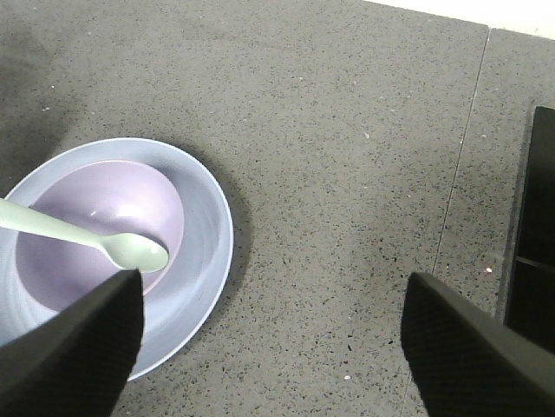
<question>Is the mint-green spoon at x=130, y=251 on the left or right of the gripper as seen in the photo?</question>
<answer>Looks like left.</answer>
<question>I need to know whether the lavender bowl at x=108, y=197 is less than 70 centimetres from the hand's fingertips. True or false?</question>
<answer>true</answer>
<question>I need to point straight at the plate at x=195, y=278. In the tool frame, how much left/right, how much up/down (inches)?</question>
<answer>The sideways and vertical offset from the gripper's axis to the plate at x=195, y=278 is 2.8 inches to the left and 5.2 inches down.</answer>
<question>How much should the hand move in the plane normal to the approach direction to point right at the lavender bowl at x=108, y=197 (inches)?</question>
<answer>It's 6.2 inches to the left and 3.0 inches down in the gripper's frame.</answer>
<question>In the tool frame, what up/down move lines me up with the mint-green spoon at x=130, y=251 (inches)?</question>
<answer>Move the gripper 4.3 inches down.</answer>
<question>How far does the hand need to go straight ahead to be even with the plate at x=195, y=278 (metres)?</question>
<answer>Roughly 0.227 metres.</answer>
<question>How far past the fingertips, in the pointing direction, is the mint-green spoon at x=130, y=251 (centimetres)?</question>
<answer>About 23.4 centimetres along the axis.</answer>
